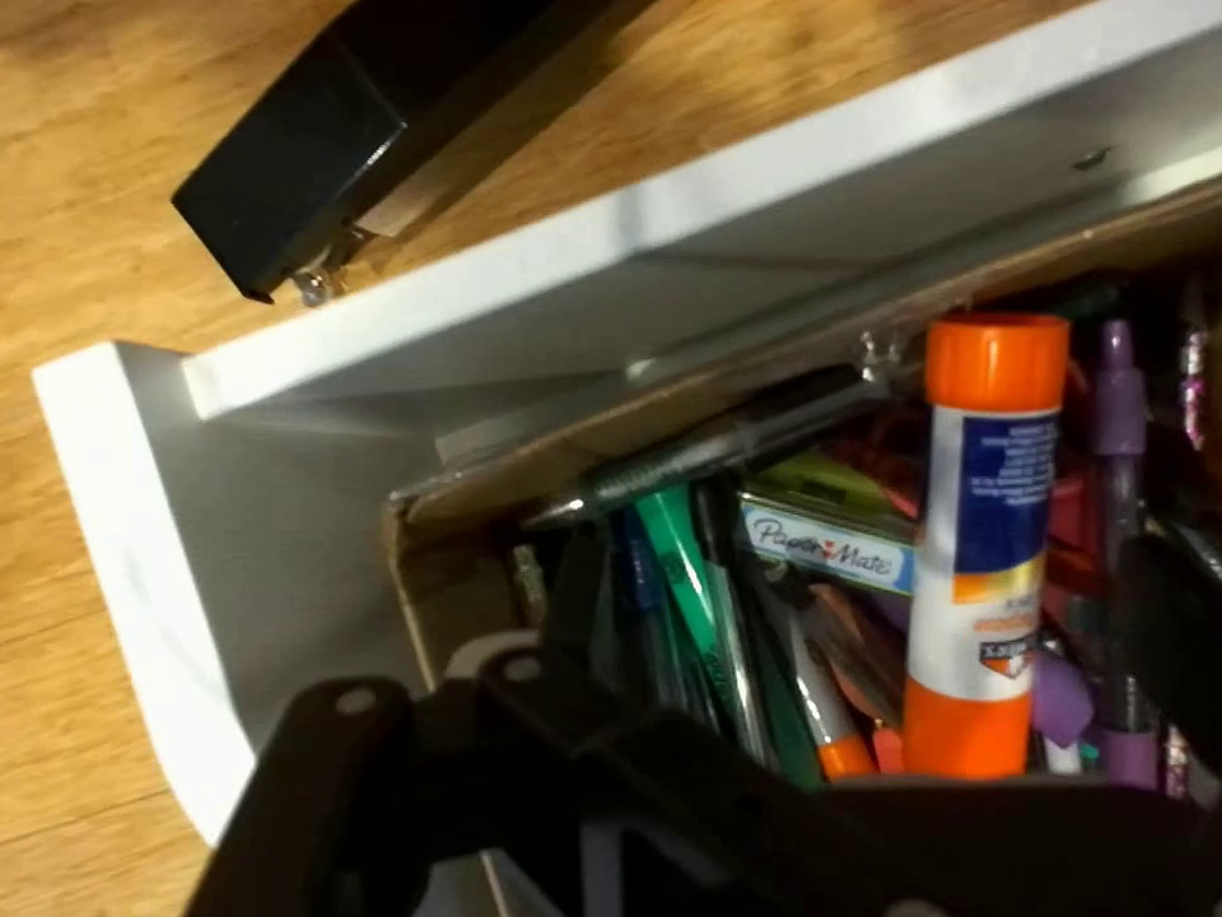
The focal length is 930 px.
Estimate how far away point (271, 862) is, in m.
0.084
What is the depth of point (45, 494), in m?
0.705
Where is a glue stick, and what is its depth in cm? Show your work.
Pixel: (994, 354)
Opposite edges: (919, 541), (1044, 549)
Size in the image = sqrt((1044 - 919)**2 + (549 - 541)**2) = 125 px
Actual size ~ 2.3 cm
Distance = focal length * actual size / size in the image = 930 * 2.3 / 125 = 17.1 cm
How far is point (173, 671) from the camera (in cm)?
16.3
